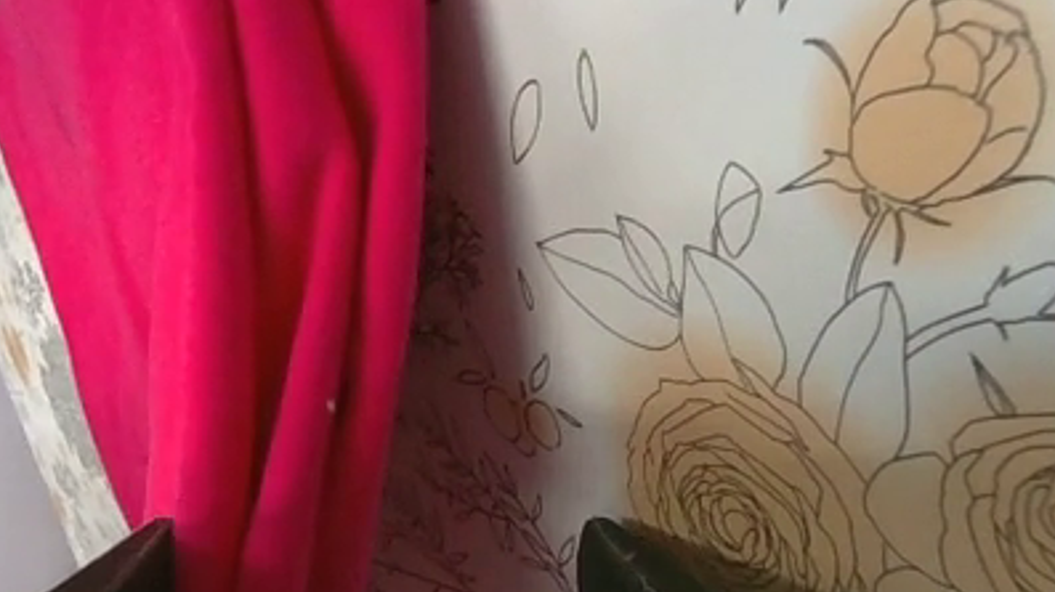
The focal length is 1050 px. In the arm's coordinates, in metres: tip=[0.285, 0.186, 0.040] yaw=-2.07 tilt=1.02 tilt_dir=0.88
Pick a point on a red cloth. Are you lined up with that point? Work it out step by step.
Red cloth: pixel (203, 46)
Going straight down, the gripper lands at: (379, 544)
Gap right in the image ≈ -0.038 m
Gap up in the image ≈ 0.060 m
Image right, in the arm's axes = (cos(yaw), sin(yaw)) = (cos(-2.07), sin(-2.07)) = (-0.479, -0.878)
Image up, in the arm's axes = (-sin(yaw), cos(yaw)) = (0.878, -0.479)
Move = gap right * image right + gap up * image up = -0.038 * (-0.479, -0.878) + 0.060 * (0.878, -0.479) = (0.071, 0.005) m
Goal = tip + move = (0.285, 0.186) + (0.071, 0.005) = (0.356, 0.191) m
Distance to move = sqrt(0.071^2 + 0.005^2) = 0.071 m
Lined up (within 0.02 m)? 0.071 >= 0.02, so no
